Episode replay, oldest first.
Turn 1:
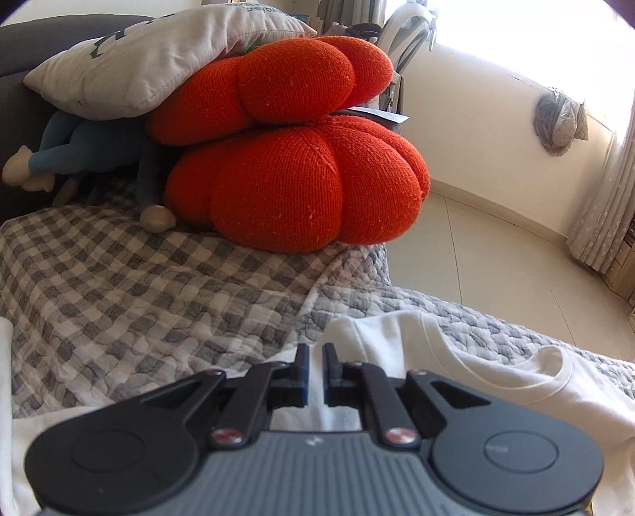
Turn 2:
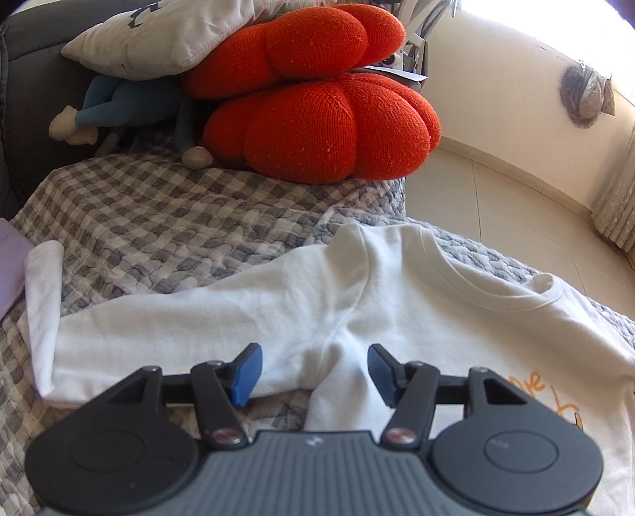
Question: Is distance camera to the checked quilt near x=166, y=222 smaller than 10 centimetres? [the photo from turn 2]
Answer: No

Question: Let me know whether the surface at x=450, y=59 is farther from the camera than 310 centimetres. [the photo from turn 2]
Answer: No

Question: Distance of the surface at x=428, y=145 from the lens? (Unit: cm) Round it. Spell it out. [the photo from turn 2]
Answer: Thirty-four centimetres

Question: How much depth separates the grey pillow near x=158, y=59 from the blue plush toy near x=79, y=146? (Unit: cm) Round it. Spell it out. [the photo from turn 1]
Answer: Eight centimetres

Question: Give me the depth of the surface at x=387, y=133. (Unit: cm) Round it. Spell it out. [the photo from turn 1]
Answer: Thirty-six centimetres

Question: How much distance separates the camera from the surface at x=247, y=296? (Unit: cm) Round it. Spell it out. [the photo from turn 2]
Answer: Twenty-one centimetres

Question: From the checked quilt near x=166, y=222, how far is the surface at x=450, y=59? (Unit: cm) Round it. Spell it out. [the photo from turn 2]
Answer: Two hundred six centimetres

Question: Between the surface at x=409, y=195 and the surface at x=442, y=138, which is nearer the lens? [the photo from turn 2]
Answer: The surface at x=409, y=195

